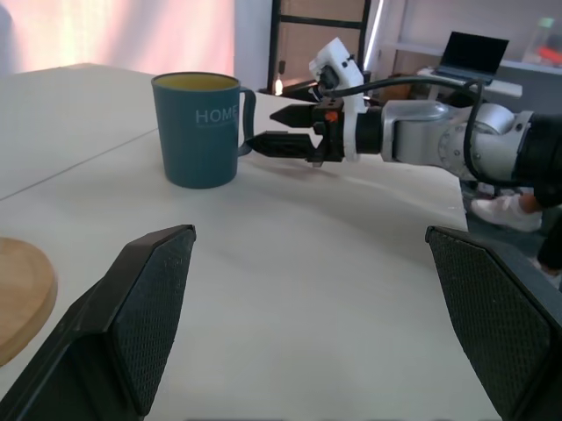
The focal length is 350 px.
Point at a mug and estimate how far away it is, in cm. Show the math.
Location: (199, 130)
Endpoints: (158, 130), (237, 130)
Size in the image = 237 − 158 = 79 px
Actual size ≈ 7.6 cm
Depth = focal length × actual size / size in the image = 350 × 7.6 / 79 = 33.7 cm
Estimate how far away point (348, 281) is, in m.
0.26
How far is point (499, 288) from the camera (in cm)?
7.0
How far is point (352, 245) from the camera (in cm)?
29.6
